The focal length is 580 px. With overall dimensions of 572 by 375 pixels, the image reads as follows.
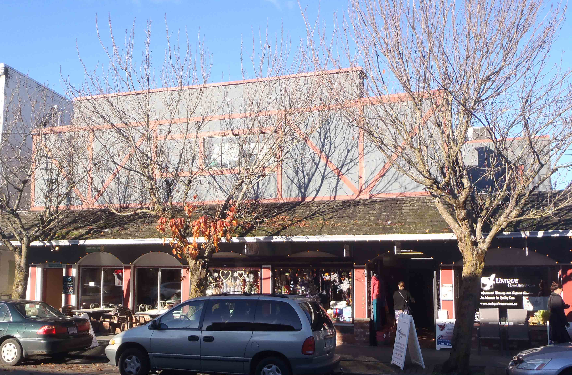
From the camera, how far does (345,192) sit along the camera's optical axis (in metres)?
15.6

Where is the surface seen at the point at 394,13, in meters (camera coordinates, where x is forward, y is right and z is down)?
(11.51, 2.14, -3.42)

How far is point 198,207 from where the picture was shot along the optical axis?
1550 centimetres

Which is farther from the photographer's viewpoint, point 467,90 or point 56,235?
point 56,235

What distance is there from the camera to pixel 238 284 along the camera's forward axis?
1620 cm

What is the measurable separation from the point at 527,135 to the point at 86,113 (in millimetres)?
11293

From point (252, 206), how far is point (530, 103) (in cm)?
739

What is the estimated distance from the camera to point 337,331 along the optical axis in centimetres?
1490

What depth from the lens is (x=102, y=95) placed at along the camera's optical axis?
1432 cm

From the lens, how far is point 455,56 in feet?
36.5

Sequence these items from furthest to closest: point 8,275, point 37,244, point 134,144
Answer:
point 8,275 > point 37,244 > point 134,144

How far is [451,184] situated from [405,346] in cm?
322

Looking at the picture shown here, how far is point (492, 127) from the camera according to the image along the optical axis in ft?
35.8

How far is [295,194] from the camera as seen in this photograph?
15962 millimetres

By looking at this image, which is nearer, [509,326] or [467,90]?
[467,90]

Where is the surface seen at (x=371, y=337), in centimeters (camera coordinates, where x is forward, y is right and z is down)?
(1455, 214, 374)

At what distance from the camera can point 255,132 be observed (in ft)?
47.1

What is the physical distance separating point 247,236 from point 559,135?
7.15 meters

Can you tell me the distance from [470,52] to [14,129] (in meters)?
14.5

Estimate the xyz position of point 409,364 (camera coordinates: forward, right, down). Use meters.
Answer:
(11.81, 2.50, 3.59)

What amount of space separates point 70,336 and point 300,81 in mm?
8006

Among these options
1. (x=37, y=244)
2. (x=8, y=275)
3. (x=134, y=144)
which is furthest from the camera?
(x=8, y=275)

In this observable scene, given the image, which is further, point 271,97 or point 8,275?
point 8,275
